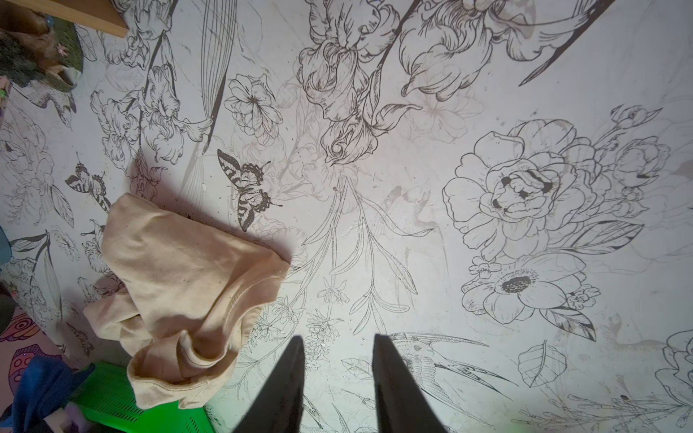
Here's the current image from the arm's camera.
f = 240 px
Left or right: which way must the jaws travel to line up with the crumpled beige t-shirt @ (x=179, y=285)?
left
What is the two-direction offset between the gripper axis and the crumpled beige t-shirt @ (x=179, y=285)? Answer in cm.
18.1 centimetres to the left / 10.1 centimetres down
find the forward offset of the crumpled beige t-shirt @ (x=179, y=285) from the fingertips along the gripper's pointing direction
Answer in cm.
approximately 14.4 centimetres
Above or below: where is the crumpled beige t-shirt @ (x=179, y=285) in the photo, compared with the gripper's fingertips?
above
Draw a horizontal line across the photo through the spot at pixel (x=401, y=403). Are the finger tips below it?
no
